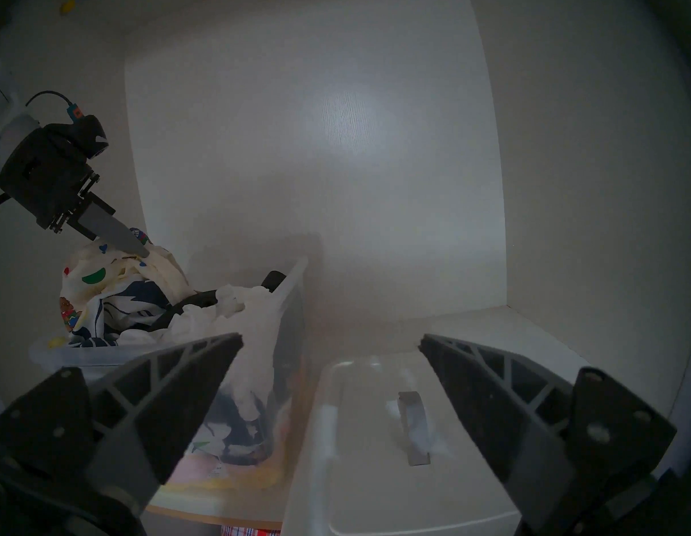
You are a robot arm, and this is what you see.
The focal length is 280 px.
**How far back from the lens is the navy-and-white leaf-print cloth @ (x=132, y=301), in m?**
0.287 metres

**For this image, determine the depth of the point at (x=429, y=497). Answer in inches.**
10.5 inches

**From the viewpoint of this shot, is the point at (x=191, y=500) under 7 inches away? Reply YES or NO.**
NO

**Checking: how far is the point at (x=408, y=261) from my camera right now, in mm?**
725 millimetres

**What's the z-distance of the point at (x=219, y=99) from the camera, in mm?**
636 millimetres

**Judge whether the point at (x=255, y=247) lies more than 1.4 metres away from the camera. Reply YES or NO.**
NO

